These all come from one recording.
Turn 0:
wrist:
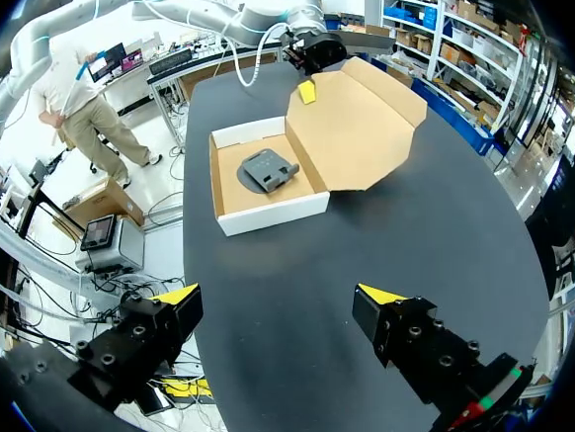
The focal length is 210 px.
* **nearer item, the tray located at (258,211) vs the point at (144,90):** tray located at (258,211)
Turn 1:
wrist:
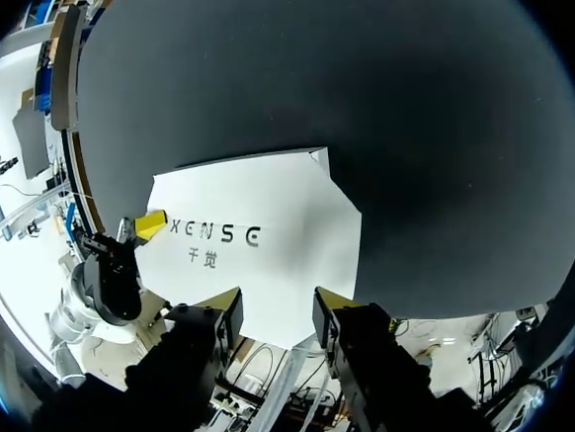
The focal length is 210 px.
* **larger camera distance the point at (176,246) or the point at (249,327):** point at (176,246)
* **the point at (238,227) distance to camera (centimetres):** 15
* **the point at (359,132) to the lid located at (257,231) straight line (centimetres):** 11
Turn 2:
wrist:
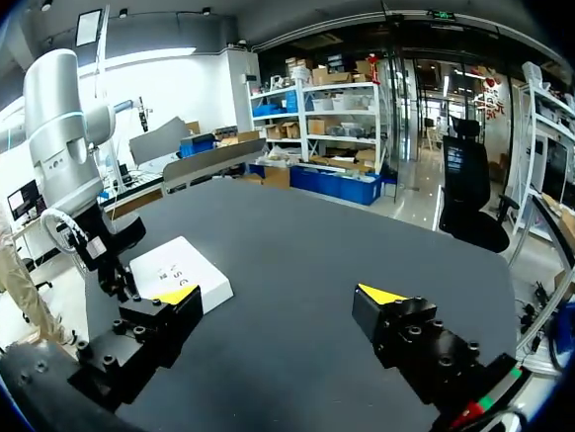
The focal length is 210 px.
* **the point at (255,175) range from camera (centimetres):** 253
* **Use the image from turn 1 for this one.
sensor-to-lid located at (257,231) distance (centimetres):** 14
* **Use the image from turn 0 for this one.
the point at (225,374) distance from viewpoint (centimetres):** 17
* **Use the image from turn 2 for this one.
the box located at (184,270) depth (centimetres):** 32
